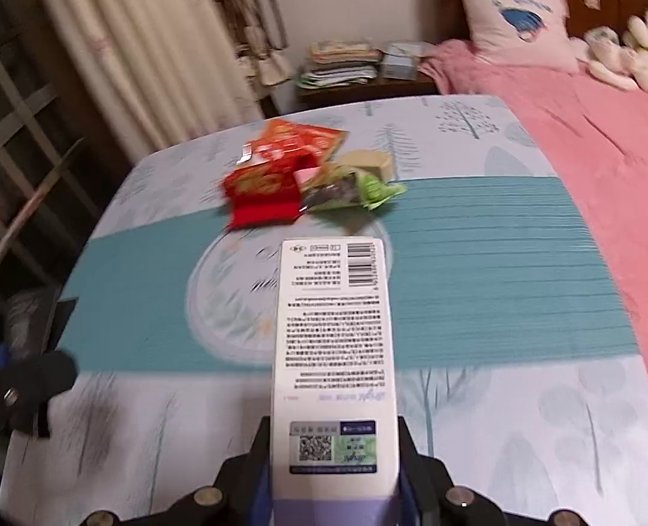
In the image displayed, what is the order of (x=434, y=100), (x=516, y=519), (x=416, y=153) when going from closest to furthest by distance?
1. (x=516, y=519)
2. (x=416, y=153)
3. (x=434, y=100)

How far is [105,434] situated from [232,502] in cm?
29.0

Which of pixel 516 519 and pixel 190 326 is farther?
pixel 190 326

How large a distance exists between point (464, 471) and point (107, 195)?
0.99m

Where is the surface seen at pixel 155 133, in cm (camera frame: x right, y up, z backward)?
(-38.1, 31.2, -74.8)

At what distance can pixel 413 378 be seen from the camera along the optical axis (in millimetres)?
247

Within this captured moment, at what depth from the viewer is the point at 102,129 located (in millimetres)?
753

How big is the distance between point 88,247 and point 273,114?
1037 millimetres

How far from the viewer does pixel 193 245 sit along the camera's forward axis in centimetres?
41.0

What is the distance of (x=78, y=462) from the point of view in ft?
0.83

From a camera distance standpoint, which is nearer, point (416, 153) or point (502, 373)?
point (502, 373)

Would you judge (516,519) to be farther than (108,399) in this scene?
No

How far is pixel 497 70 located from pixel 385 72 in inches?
13.88

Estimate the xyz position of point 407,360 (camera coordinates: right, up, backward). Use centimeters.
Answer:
(6.1, -7.1, -25.7)

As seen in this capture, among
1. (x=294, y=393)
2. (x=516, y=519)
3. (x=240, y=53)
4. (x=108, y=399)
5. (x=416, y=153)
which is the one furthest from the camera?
(x=240, y=53)

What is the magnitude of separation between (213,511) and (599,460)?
248 millimetres

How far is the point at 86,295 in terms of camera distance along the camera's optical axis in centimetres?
41.2

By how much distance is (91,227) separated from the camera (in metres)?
0.79

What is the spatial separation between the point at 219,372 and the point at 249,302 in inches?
2.82

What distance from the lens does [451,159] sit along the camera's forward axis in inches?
16.26

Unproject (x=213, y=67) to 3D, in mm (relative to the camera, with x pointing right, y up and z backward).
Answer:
(-286, 526, -841)

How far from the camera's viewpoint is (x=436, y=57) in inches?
42.12

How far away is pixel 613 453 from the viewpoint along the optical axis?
0.550 feet
